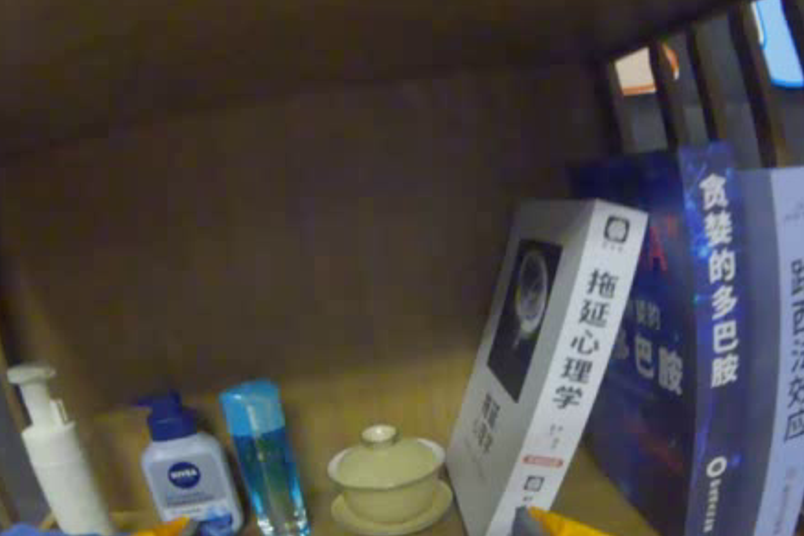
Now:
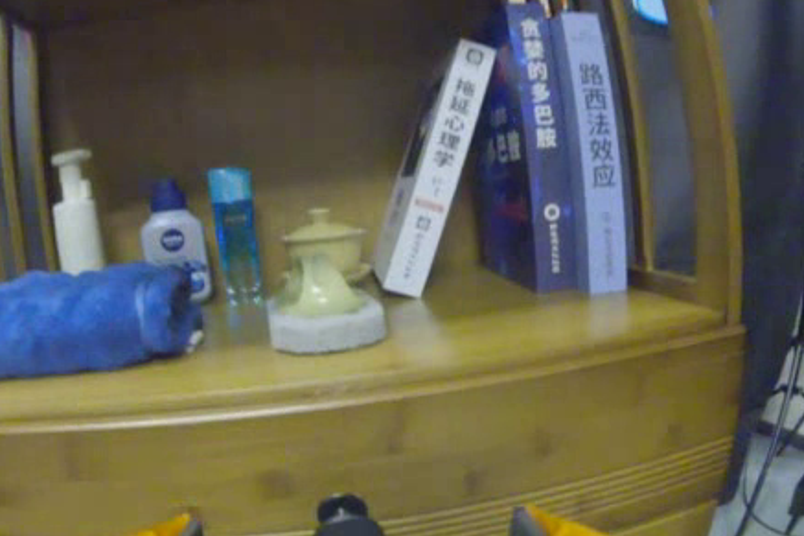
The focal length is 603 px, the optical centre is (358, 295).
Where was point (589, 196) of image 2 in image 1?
[776, 450]
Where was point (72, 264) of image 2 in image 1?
[62, 510]
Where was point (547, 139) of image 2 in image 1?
[726, 371]
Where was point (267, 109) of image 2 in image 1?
[297, 268]
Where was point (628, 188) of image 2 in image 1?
out of view
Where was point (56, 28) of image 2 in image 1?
out of view
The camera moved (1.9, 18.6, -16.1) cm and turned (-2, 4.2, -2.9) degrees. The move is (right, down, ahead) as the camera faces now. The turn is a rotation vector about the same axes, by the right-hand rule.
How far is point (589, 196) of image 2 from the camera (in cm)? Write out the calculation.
Same point in image 1: (776, 450)
Lens distortion: too large to triangulate
Depth ≈ 42.9 cm
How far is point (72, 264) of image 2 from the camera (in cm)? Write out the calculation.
Same point in image 1: (62, 510)
Lens distortion: too large to triangulate
Depth ≈ 53.2 cm
